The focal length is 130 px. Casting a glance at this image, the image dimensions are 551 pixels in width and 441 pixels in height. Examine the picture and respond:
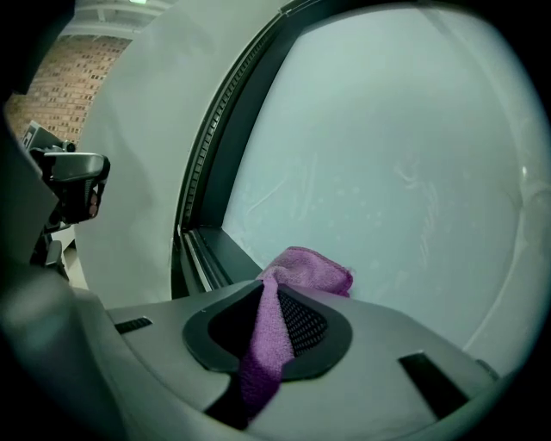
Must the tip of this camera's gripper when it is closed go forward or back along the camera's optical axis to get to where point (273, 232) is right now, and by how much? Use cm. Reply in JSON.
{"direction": "forward", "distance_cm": 6.5}

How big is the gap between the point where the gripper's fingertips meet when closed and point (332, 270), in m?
0.061

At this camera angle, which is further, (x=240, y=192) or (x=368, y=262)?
(x=240, y=192)

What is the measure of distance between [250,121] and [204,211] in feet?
0.685

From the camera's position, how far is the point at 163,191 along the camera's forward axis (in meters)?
0.250

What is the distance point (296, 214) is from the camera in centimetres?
15.1

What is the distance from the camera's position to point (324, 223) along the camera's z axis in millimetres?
127

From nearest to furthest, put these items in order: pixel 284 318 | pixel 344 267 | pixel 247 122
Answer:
pixel 284 318 → pixel 344 267 → pixel 247 122

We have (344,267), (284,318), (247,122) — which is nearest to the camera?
(284,318)

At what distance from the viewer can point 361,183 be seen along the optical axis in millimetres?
105

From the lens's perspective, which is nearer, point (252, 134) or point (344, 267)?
point (344, 267)

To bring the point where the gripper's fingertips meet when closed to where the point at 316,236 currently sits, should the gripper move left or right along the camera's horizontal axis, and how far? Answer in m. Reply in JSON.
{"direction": "right", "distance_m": 0.049}

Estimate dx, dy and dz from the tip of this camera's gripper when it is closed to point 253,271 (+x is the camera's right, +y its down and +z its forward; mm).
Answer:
(-23, 18, 60)

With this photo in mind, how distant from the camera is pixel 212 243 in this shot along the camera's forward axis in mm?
200

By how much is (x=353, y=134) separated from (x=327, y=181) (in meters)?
0.058

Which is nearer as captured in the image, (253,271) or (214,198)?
(253,271)

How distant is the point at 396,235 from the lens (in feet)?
0.270

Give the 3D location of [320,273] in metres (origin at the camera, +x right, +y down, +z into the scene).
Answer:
(0.042, 0.052, 0.115)

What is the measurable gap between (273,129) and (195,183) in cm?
17.3

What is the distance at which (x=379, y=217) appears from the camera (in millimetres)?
93

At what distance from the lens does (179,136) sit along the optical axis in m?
0.230

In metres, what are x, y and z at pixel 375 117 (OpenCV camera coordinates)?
(0.102, -0.104, 0.093)

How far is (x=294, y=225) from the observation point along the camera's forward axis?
0.151 meters

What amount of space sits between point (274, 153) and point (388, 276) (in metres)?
0.206

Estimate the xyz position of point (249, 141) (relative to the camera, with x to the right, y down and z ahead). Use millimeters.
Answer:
(-55, -159, 243)

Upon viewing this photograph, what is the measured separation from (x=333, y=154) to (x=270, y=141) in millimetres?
117

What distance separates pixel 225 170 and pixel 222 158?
2.5 cm
